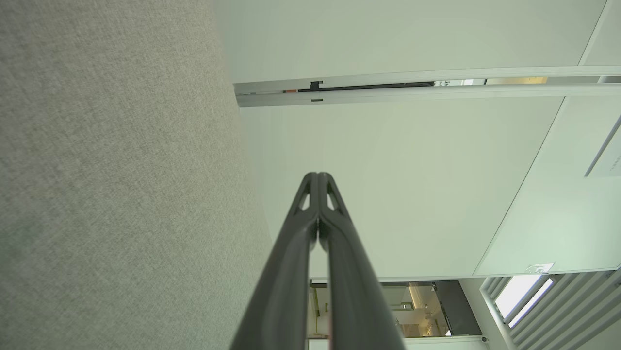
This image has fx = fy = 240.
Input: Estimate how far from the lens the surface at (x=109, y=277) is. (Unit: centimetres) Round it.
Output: 15 centimetres
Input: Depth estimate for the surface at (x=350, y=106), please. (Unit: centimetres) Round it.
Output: 73 centimetres
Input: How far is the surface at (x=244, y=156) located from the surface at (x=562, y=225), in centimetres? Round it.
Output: 138 centimetres
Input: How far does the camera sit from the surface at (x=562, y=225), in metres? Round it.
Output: 0.98 metres
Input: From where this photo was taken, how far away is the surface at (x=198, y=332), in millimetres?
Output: 247 millimetres
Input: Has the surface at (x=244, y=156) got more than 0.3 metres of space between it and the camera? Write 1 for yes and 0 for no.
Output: 1
